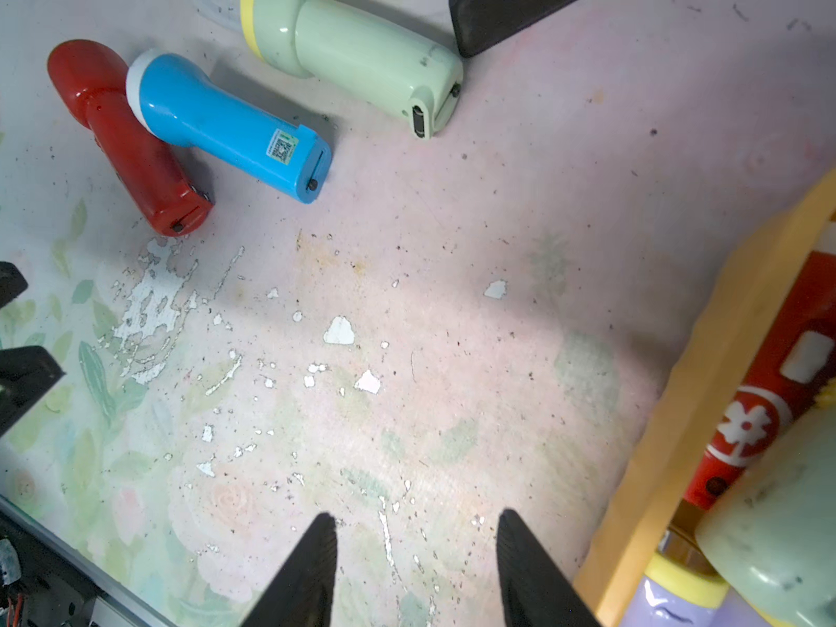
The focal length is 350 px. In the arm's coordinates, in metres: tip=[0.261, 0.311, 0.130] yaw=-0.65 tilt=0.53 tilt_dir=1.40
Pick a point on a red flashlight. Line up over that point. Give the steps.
Red flashlight: pixel (87, 70)
Going straight down, the gripper lands at: (459, 414)
Offset right in the image: about -0.225 m
Offset up in the image: about 0.196 m
Image right, in the arm's axes = (cos(yaw), sin(yaw)) = (cos(-0.65), sin(-0.65)) = (0.796, -0.605)
Image up, in the arm's axes = (-sin(yaw), cos(yaw)) = (0.605, 0.796)
Move = offset right * image right + offset up * image up = -0.225 * (0.796, -0.605) + 0.196 * (0.605, 0.796) = (-0.061, 0.292) m
Target = tip + move = (0.261, 0.311) + (-0.061, 0.292) = (0.200, 0.603) m
Distance to move = sqrt((-0.061)^2 + 0.292^2) = 0.298 m
Lined up before the move (within 0.02 m)? 0.298 >= 0.02, so no
